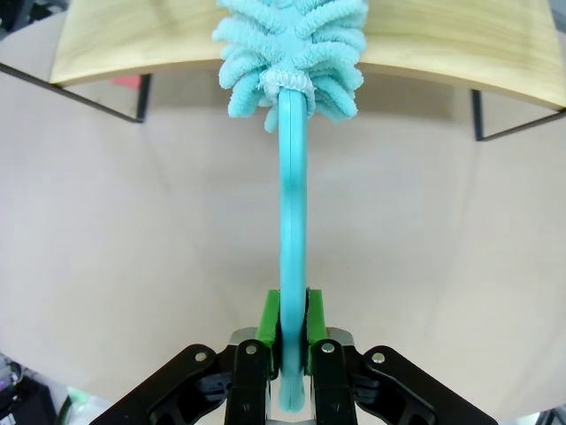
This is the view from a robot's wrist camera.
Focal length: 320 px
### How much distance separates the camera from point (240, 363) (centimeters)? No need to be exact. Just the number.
10

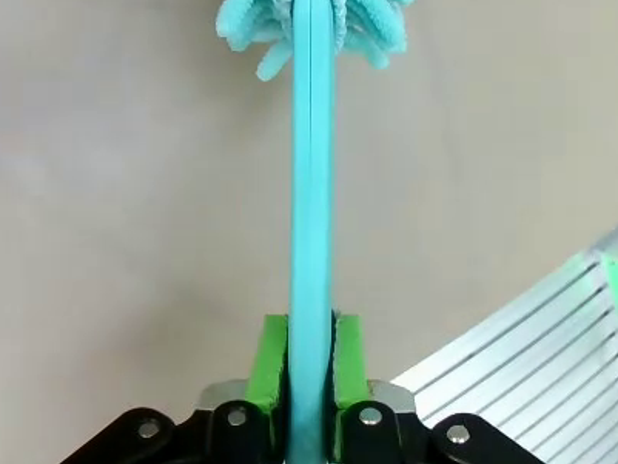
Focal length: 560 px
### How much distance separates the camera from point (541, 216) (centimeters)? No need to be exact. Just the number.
34

